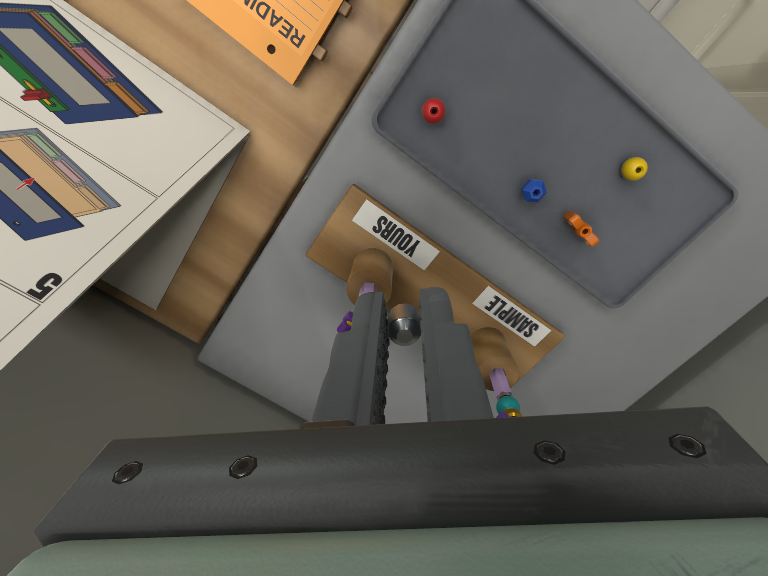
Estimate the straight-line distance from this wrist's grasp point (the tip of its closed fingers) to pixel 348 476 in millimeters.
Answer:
100

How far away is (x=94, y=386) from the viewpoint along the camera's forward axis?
31.8cm

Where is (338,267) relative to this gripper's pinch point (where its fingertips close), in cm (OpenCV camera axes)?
(-4.5, -2.6, 17.3)

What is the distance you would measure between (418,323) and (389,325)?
0.011 metres

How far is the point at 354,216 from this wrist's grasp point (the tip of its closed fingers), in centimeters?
17.0

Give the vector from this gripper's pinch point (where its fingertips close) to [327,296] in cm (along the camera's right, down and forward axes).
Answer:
(-5.6, -0.2, 19.3)

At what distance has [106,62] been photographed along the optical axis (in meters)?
0.281

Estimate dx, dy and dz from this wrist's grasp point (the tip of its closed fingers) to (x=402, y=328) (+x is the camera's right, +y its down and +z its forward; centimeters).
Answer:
(-0.1, 0.5, -1.1)

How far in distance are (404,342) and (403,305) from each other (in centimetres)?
1.5

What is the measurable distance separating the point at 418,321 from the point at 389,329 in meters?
0.011

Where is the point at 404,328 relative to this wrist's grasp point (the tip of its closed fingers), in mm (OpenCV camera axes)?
(0, 5, -11)

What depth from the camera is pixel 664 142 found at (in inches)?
11.47

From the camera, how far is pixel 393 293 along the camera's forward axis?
0.344 meters

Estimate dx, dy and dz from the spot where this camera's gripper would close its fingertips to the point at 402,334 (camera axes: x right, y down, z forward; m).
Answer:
(-0.001, 0.008, -0.010)

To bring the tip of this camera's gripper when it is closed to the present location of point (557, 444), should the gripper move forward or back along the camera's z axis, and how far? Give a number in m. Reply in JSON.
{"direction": "back", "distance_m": 0.096}

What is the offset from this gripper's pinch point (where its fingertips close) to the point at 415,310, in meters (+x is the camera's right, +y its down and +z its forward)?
(0.004, -0.001, -0.002)

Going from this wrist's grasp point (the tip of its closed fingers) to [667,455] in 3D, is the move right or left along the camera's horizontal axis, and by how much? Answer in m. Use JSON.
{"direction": "right", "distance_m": 0.035}

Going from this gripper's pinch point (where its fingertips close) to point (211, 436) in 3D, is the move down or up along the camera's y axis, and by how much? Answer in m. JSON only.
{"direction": "down", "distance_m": 0.018}

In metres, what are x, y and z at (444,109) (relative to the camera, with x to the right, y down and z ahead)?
(0.041, -0.120, 0.278)

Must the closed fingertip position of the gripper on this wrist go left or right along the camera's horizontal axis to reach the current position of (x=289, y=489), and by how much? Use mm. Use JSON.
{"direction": "left", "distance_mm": 23}
